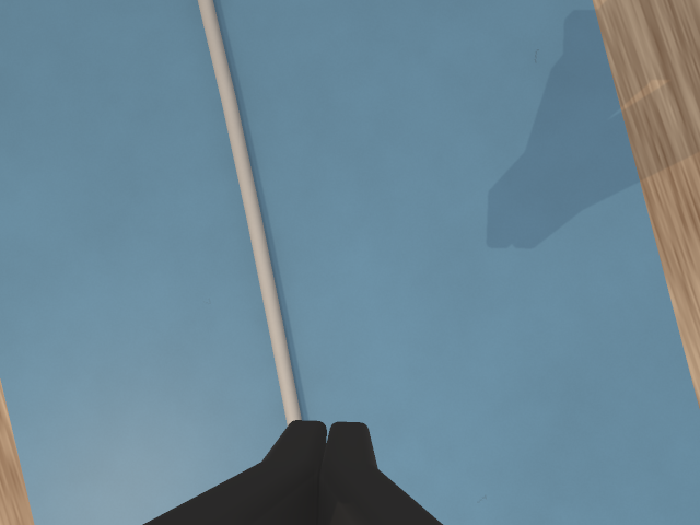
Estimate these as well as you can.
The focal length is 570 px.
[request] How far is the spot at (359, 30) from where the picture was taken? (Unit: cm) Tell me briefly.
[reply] Around 25.8 cm.
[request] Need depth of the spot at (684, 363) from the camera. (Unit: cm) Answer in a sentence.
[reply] It's 25.4 cm away.
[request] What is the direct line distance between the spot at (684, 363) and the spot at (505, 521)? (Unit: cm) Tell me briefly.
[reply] Roughly 10.6 cm in a straight line.
